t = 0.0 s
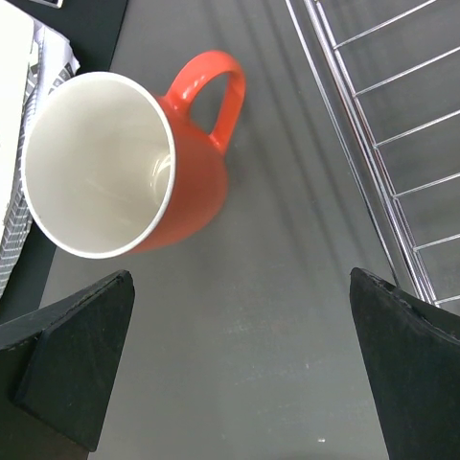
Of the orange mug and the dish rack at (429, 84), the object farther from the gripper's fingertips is the dish rack.
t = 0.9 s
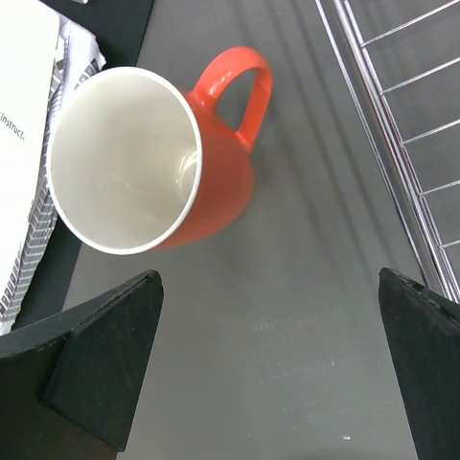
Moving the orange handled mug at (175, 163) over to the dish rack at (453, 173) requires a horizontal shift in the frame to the right.
